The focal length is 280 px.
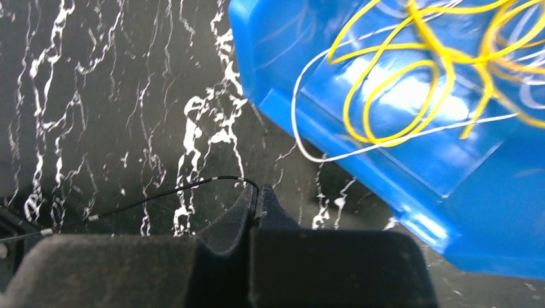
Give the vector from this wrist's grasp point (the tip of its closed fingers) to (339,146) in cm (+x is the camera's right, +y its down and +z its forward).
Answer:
(4.4, -2.3, 0.3)

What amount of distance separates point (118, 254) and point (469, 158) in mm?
205

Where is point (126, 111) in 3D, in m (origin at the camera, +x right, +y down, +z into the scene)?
(-0.144, -0.044, 0.273)

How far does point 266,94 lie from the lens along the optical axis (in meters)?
0.162

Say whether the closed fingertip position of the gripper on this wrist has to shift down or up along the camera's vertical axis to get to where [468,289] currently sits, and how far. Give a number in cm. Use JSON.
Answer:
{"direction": "down", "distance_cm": 7.3}

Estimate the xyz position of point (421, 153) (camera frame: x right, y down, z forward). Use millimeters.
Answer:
(99, -2, 186)

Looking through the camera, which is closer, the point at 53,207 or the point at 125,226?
the point at 125,226

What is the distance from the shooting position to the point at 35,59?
1.013 ft

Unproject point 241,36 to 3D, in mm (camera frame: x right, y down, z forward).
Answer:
(-13, -50, 115)

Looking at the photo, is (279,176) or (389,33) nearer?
(389,33)

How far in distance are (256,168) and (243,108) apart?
0.166 feet

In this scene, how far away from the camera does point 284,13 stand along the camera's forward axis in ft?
0.397

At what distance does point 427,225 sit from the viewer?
0.142 meters

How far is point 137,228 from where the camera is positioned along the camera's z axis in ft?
0.939

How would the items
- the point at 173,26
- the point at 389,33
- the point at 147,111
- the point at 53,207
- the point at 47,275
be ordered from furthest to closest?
the point at 53,207
the point at 147,111
the point at 173,26
the point at 389,33
the point at 47,275

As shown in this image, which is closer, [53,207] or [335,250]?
[335,250]

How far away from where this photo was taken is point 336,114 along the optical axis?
0.199 meters

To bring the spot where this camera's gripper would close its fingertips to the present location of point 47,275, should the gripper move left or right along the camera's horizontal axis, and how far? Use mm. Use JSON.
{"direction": "left", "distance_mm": 17}

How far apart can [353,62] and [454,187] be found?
0.354 ft

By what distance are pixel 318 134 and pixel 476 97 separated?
10.5 centimetres

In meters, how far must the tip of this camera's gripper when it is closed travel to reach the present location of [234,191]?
0.098

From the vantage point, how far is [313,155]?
0.707 feet

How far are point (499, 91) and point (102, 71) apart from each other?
329 mm

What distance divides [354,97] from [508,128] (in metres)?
0.093

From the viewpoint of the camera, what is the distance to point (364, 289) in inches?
1.16

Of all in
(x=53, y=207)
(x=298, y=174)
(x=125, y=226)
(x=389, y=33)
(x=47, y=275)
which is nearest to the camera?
(x=47, y=275)

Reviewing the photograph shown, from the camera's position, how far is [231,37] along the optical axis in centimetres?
22.7
